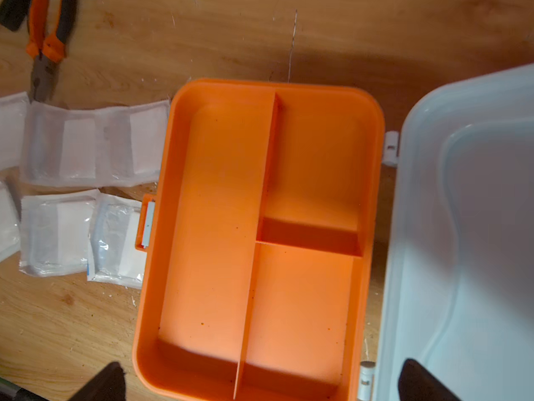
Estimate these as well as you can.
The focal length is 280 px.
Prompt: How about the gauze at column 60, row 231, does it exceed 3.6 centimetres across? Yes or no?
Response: Yes

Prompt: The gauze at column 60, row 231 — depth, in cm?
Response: 36.1

